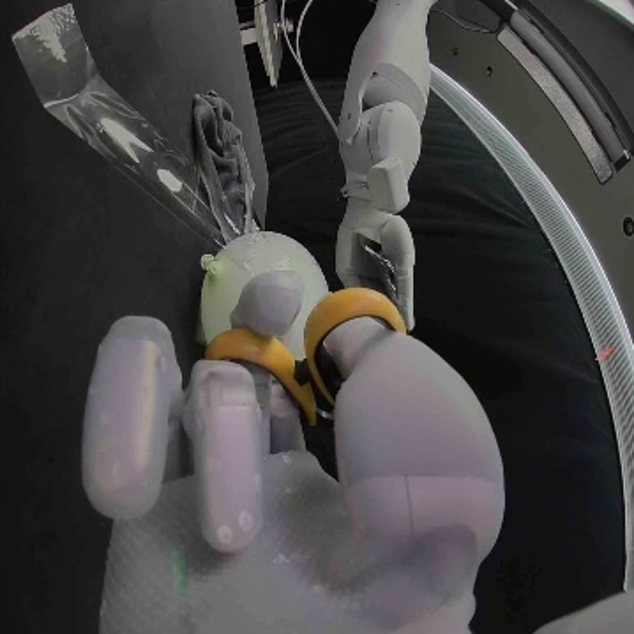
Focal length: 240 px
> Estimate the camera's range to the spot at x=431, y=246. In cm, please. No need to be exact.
106 centimeters.
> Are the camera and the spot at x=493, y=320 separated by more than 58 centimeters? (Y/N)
Y.
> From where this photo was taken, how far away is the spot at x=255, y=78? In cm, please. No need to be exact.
200 centimeters.
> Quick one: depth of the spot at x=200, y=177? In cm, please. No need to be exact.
28 centimeters.
